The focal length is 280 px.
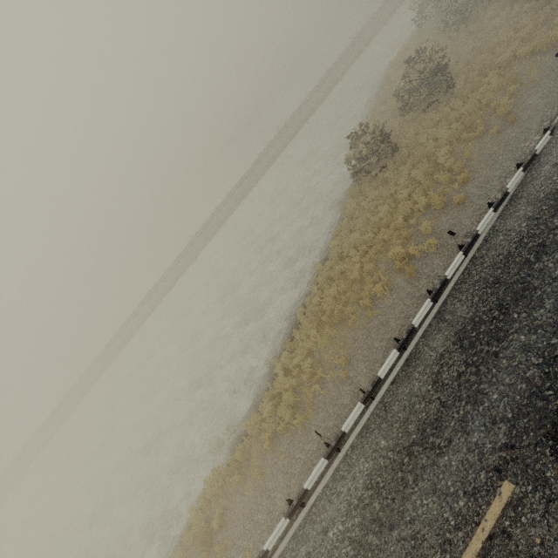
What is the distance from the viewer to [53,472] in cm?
2709

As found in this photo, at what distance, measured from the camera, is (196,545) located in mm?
10898

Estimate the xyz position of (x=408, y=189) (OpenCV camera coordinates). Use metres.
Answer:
(6.61, -4.56, 14.23)

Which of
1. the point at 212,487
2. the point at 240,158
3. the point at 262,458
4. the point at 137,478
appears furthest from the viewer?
the point at 240,158

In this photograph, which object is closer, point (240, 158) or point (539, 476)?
point (539, 476)

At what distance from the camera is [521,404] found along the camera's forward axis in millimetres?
6711

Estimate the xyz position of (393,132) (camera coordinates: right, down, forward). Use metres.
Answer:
(7.51, -9.63, 18.28)

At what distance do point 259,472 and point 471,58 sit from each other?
25497mm

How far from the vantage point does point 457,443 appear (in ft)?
23.4

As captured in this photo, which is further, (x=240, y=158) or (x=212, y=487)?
(x=240, y=158)

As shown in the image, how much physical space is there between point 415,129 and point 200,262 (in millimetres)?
24827

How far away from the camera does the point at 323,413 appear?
1042cm

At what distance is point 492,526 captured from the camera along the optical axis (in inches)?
234

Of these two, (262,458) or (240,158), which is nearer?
(262,458)

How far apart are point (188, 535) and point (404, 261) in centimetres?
1423

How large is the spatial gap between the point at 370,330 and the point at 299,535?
699cm

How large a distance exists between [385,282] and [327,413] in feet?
18.6

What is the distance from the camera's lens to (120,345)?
1310 inches

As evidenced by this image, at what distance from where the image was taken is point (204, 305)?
82.5ft

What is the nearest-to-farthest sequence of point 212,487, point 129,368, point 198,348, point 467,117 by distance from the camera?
1. point 212,487
2. point 467,117
3. point 198,348
4. point 129,368
